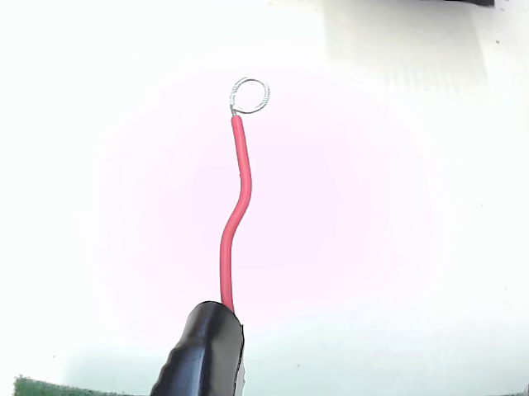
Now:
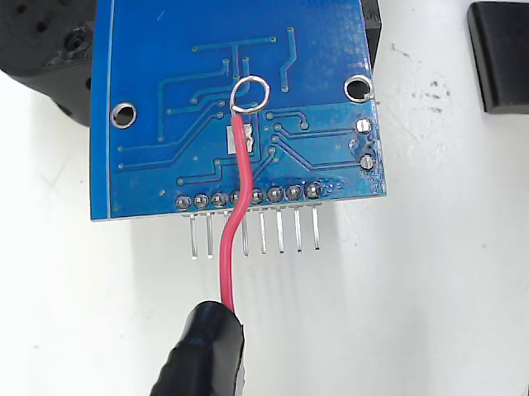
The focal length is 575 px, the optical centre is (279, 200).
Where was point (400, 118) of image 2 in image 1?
[517, 21]
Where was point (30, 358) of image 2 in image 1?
[206, 140]
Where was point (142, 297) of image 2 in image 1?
[335, 95]
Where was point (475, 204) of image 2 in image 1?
out of view
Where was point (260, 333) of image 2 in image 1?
[434, 130]
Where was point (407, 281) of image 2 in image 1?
out of view
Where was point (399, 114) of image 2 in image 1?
[516, 19]
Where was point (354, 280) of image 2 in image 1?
[500, 105]
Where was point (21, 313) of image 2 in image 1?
[206, 103]
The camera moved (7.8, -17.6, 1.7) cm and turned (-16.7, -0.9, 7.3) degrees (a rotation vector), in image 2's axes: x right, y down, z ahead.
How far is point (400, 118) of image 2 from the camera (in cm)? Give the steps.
In image 1: (517, 21)
Lens distortion: too large to triangulate
Depth by eye ~ 23.9 cm
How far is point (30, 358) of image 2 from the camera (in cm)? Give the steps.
In image 1: (206, 140)
Lens distortion: too large to triangulate
Depth by eye ~ 23.4 cm
